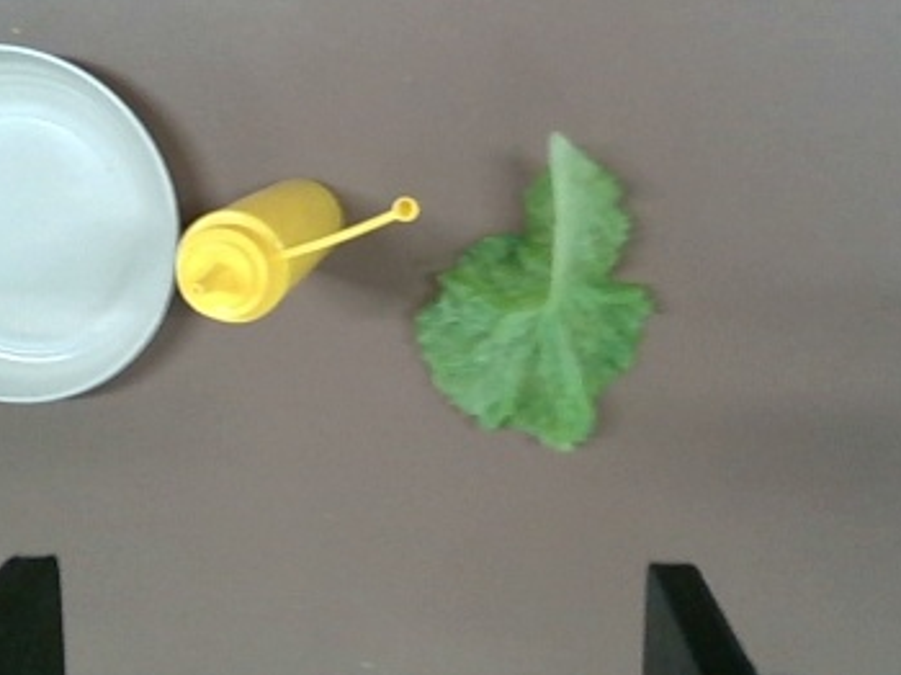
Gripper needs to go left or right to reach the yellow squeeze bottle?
left
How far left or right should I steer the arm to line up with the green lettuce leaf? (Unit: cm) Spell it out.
right: seven centimetres
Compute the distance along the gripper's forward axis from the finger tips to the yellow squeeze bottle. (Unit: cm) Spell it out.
twenty-four centimetres
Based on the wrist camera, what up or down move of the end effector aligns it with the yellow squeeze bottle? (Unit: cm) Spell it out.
up: two centimetres
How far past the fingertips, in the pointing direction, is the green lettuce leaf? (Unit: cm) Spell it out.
thirty-six centimetres
